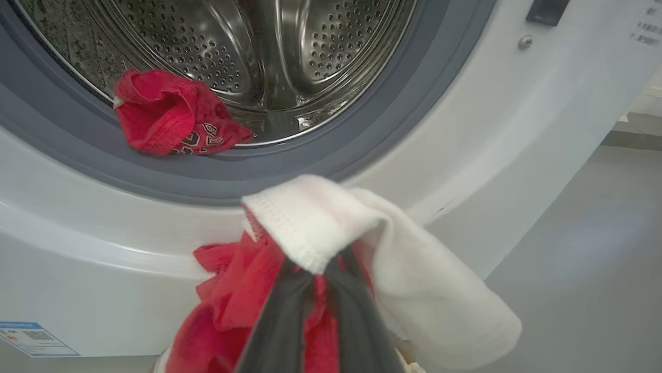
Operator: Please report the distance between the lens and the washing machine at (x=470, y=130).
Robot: 226 mm
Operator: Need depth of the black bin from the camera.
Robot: I'd need a view that shows the black bin, and this one doesn't.
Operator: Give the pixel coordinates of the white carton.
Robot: This photo doesn't show any white carton.
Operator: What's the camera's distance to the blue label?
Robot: 301 mm
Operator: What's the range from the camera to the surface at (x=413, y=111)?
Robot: 208 mm
